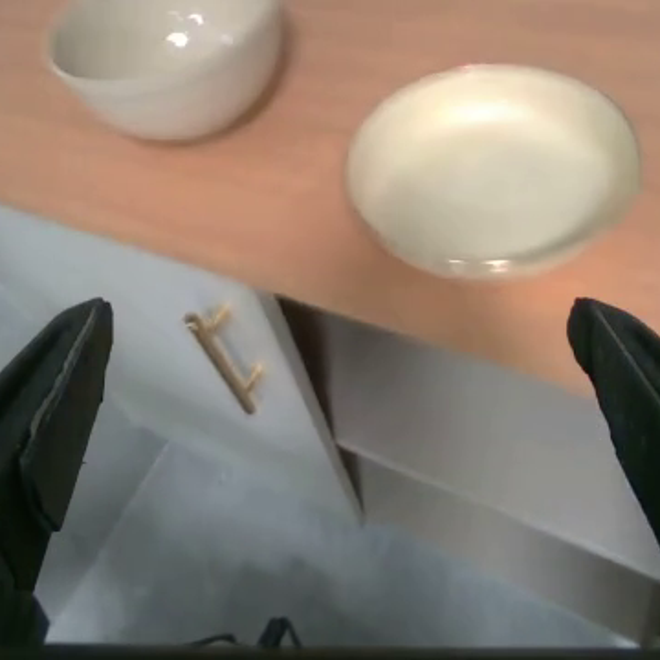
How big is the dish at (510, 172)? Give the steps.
Real size ≈ 14.3 cm
Endpoints: (345, 172), (640, 172)
Size in pixels = 640 - 345 = 295 px
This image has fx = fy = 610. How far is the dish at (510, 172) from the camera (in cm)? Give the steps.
Distance from the camera = focal length * real size / size in pixels = 610 * 14.3 / 295 = 29.6 cm
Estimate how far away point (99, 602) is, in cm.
102.5
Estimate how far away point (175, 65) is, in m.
0.416
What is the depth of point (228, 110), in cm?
35.5
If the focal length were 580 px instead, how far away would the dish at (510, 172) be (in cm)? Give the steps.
Distance from the camera = focal length * real size / size in pixels = 580 * 14.3 / 295 = 28.1 cm
